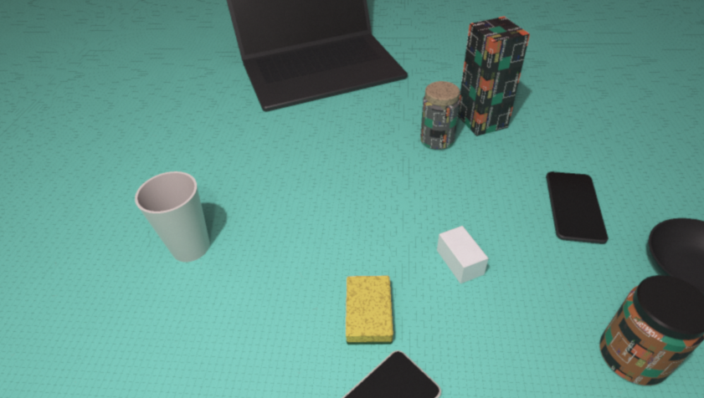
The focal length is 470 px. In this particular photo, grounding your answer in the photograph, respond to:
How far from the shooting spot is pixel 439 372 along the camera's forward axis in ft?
1.793

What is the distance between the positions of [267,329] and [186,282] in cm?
14.5

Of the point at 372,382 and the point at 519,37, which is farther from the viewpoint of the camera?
the point at 519,37

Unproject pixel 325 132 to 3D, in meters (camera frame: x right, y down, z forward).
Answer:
(-0.050, -0.126, 0.887)

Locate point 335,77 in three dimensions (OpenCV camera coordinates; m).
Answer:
(-0.036, -0.261, 1.005)

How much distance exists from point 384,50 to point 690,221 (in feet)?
2.271

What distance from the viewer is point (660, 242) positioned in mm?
652

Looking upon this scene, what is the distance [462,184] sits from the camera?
771 mm

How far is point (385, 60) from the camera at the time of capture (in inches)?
41.25

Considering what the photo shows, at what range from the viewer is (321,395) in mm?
533

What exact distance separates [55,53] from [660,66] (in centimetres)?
140.5

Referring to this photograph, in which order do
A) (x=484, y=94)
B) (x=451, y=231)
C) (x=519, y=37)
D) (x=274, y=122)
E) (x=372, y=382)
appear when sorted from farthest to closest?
(x=274, y=122) → (x=484, y=94) → (x=519, y=37) → (x=451, y=231) → (x=372, y=382)

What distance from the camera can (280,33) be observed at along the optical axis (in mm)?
1082

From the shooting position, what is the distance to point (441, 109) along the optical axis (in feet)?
2.531

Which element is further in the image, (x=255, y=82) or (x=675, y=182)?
(x=255, y=82)

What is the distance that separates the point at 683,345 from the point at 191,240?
1.914 feet

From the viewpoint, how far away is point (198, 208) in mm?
634
